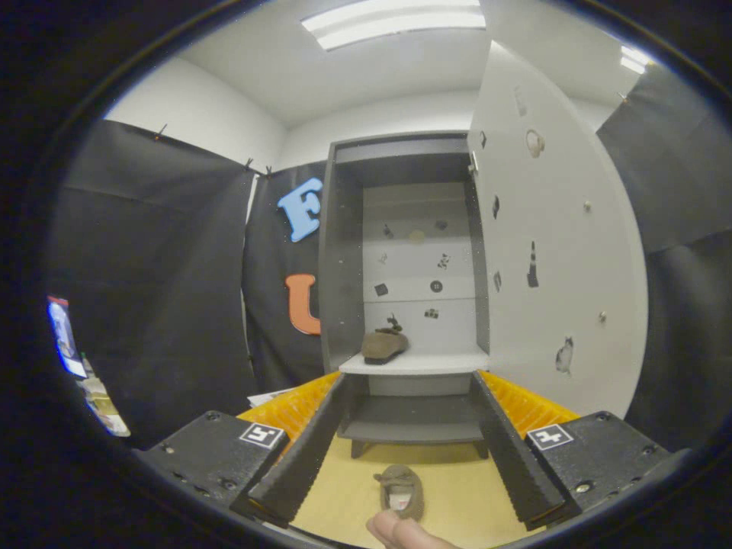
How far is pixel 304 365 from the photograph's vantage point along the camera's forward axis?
1.069 m

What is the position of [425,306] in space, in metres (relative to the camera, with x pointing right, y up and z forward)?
(0.181, -0.115, 0.752)

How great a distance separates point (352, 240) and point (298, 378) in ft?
2.648

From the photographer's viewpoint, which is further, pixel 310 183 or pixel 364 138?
pixel 310 183

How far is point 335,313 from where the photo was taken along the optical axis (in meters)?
0.579

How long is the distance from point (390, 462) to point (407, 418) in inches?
6.32

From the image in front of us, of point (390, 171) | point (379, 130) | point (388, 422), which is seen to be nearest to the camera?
point (388, 422)

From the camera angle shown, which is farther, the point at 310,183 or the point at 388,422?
the point at 310,183

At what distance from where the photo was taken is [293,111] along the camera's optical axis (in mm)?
1970

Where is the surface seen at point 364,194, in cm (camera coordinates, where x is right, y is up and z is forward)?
(-1.5, 33.6, 87.3)

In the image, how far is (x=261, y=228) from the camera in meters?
1.296

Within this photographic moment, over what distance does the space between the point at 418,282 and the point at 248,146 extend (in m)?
2.099

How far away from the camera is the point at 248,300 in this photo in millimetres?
1212

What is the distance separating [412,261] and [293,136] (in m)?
2.336

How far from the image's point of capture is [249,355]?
3.829 ft

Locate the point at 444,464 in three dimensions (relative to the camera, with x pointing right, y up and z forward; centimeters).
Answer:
(16.8, -54.9, 42.6)

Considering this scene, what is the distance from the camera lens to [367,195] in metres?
0.870

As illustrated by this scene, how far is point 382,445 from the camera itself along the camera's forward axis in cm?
56.5

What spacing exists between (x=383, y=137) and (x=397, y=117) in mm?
1696

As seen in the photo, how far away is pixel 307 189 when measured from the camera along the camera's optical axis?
1.292 meters

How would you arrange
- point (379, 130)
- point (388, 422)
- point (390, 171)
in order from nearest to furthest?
point (388, 422)
point (390, 171)
point (379, 130)

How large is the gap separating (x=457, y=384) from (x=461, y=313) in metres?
0.265
